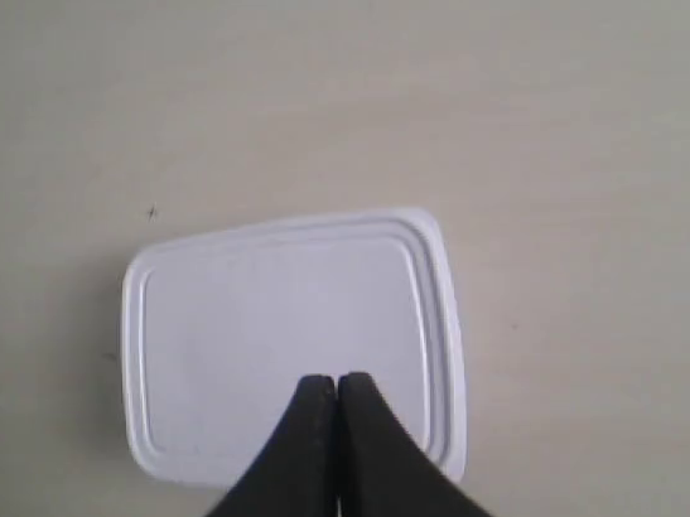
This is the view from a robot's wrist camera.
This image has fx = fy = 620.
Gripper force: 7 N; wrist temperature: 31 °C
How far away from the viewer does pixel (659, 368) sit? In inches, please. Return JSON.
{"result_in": 12.3}
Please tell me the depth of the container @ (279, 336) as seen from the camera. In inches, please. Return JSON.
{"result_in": 12.8}
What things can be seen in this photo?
A white plastic lid or container, a pale surface, and dark gripper fingers
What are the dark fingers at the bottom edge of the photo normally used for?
Gripping and picking up objects
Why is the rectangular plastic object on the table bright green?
It isn't green; the rectangular plastic object is white.
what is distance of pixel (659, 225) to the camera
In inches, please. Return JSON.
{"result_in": 12.6}
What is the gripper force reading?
7 N
